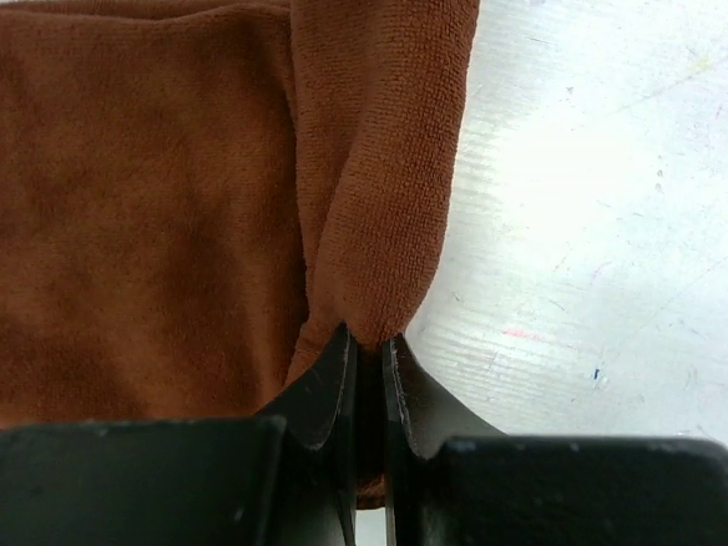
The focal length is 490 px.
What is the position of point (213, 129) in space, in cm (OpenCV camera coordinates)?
(-4.9, -4.7, 16.1)

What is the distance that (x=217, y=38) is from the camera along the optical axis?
154 mm

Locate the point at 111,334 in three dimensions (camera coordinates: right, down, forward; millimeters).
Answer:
(-89, 22, 173)

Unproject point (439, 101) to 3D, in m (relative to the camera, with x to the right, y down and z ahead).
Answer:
(0.019, -0.044, 0.126)

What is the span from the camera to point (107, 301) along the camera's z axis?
172 millimetres

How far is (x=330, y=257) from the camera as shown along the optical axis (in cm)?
13.2

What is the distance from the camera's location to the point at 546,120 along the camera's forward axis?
0.563 feet

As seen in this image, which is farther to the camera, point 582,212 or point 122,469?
point 582,212

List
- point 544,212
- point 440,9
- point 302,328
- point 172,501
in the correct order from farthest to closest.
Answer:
point 544,212 > point 302,328 > point 440,9 > point 172,501

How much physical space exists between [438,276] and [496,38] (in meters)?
0.085

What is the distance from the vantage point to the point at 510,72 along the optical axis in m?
0.170

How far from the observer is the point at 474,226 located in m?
0.176

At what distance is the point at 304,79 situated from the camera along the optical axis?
142 millimetres

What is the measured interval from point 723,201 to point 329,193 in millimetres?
145

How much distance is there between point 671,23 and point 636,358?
4.75 inches

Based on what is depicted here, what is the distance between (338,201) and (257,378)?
76 millimetres

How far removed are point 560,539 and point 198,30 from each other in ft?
0.548

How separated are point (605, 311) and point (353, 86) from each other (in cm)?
12.2

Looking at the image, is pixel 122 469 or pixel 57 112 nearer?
pixel 122 469

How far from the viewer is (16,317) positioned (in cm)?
17.3

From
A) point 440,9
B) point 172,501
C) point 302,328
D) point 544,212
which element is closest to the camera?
point 172,501

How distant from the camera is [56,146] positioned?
0.537 ft

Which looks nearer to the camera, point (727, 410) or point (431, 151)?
point (431, 151)
